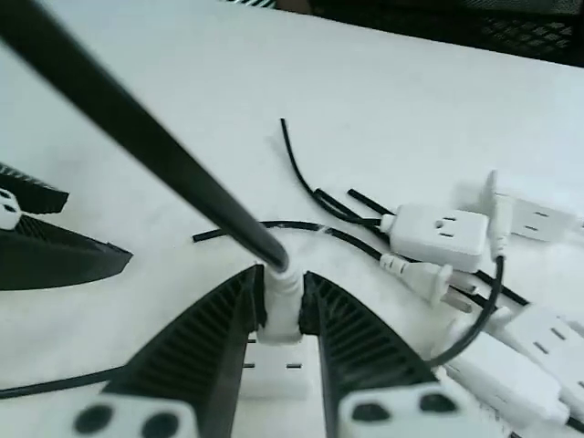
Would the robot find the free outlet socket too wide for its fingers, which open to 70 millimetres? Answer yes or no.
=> No.
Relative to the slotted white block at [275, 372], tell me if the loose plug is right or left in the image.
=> Right.
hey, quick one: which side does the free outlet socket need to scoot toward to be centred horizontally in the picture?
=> Left.
